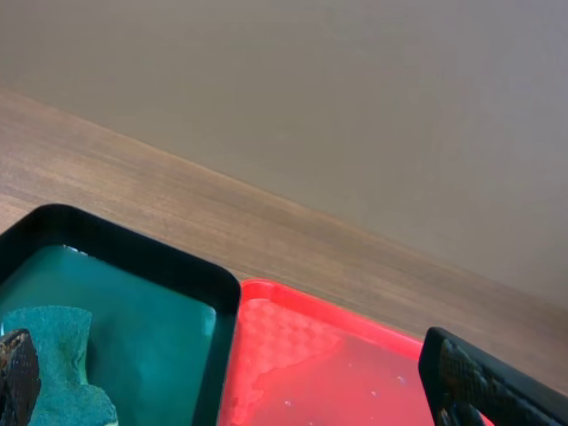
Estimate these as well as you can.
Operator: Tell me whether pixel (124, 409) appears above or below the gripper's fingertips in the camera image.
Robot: Below.
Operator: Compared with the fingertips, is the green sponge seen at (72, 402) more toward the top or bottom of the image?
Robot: Bottom.
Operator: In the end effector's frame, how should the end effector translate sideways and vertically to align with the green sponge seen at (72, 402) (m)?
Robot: 0.085 m left; 0.113 m down.
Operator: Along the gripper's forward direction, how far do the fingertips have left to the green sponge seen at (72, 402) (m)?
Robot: About 0.071 m.
